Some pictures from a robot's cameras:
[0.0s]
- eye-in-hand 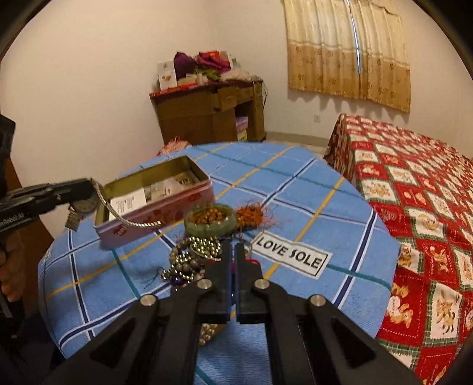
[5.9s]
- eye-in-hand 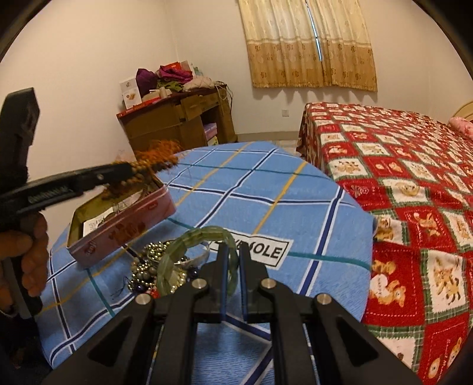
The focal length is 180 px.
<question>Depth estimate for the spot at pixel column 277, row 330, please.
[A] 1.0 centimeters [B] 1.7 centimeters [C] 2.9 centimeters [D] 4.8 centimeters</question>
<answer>[D] 4.8 centimeters</answer>
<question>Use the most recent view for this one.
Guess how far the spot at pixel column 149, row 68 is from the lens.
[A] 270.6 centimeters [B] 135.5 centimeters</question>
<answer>[B] 135.5 centimeters</answer>
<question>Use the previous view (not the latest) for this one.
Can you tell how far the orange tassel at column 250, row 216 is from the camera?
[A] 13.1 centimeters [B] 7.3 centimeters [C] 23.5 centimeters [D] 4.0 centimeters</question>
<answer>[C] 23.5 centimeters</answer>
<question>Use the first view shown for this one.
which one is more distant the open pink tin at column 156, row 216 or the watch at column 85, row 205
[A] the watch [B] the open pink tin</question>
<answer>[B] the open pink tin</answer>
